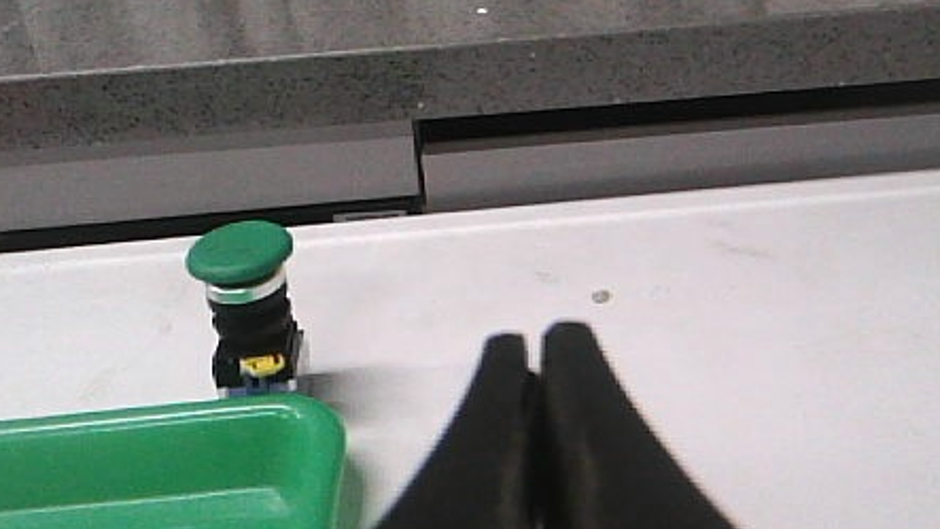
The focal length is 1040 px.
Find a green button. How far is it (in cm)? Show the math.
Position in the image: (245, 304)
Edges: (237, 224), (252, 389)
Apparent size = √((252 − 237)² + (389 − 224)²) = 166 px
Real size ≈ 6.2 cm
Depth = focal length × real size ÷ apparent size = 1040 × 6.2 ÷ 166 = 38.8 cm
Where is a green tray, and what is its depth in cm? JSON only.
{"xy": [71, 519], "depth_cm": 37.4}
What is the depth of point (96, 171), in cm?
54.6
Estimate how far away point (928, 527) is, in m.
0.35
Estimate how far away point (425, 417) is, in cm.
41.2
